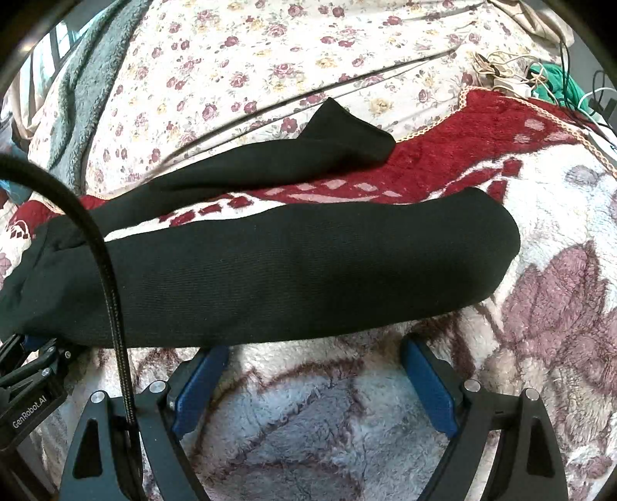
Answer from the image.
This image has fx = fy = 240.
distance camera the point at x=331, y=260
Report lengths in meters. Answer in a sentence.
I'd say 0.099 metres.
By how much does the camera's distance to the point at x=208, y=104 exceed its distance to the point at x=329, y=318? Report lengths in meters. Tell me briefly.
Looks like 0.158 metres.
Who's farther from the camera here, the point at x=196, y=140 or the point at x=351, y=271? Tell me briefly.
The point at x=196, y=140, by depth.
How far apart, point to point, are the point at x=208, y=104 and the point at x=449, y=321? Report lengths in meters. Tell me briefly.
Approximately 0.381 metres.
I need to know which of the point at x=282, y=124 and the point at x=449, y=321 is farther from the camera. Answer in a sentence.
The point at x=282, y=124 is further.
